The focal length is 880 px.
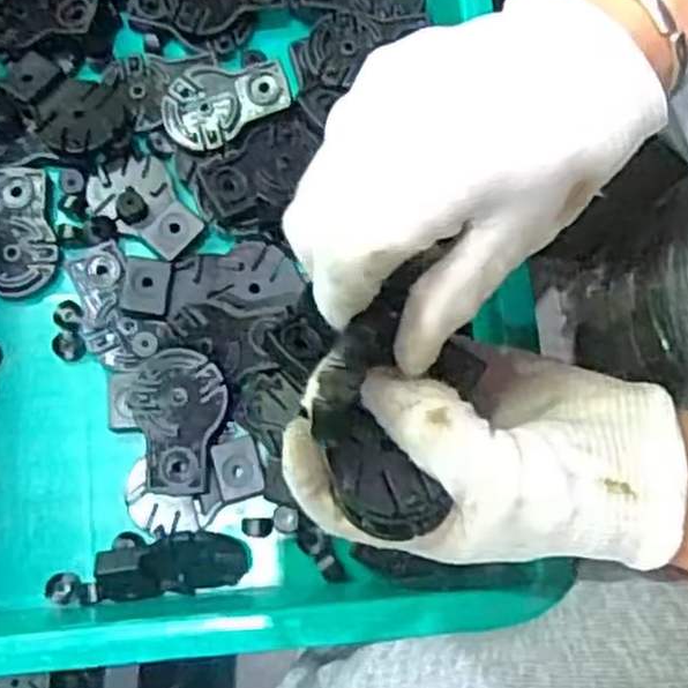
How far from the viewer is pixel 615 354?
0.65 meters

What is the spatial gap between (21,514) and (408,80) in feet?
0.88

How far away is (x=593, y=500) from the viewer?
0.28 metres

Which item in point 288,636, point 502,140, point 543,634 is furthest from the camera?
point 288,636

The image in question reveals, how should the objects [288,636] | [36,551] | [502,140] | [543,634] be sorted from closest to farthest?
[502,140] < [543,634] < [288,636] < [36,551]

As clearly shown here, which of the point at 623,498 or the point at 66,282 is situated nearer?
the point at 623,498

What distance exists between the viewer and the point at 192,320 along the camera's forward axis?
0.40 metres

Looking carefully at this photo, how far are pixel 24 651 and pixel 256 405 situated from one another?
0.460ft

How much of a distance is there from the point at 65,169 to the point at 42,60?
2.11 inches

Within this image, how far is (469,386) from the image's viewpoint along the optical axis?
0.32 meters

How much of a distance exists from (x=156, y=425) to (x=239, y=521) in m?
0.06

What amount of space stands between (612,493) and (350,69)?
248 millimetres

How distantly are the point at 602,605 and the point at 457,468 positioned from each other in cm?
7.2

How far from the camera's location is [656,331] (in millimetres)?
643

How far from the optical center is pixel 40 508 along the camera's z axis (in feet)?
1.33

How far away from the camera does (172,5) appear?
430 millimetres

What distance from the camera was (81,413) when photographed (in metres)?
0.41

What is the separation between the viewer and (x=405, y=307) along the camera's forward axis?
274 millimetres

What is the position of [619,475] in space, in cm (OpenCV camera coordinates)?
(8.6, 4.1, 27.9)

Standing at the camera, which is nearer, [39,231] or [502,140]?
[502,140]

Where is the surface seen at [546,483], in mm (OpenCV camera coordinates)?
(62, 43, 274)

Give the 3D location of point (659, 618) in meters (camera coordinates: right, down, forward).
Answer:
(0.102, 0.088, 0.289)

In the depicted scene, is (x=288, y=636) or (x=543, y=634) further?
(x=288, y=636)
